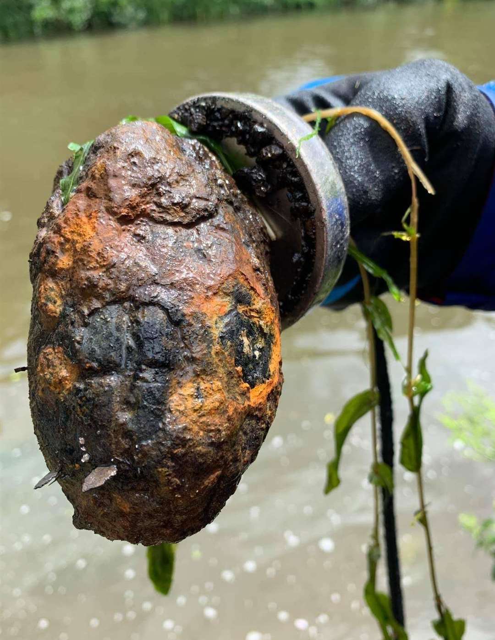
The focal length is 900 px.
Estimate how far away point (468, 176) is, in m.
0.27
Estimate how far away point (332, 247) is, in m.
0.22
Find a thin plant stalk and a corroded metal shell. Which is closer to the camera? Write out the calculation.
Thin plant stalk: at (414, 291), depth ≈ 26.5 cm
Corroded metal shell: at (150, 336), depth ≈ 18.9 cm
Compare the depths: 18.9 < 26.5
Closer to the camera: corroded metal shell
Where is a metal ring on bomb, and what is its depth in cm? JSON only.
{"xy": [283, 191], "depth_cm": 22.4}
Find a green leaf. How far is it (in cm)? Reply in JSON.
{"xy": [187, 134], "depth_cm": 23.2}
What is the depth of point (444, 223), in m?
0.28
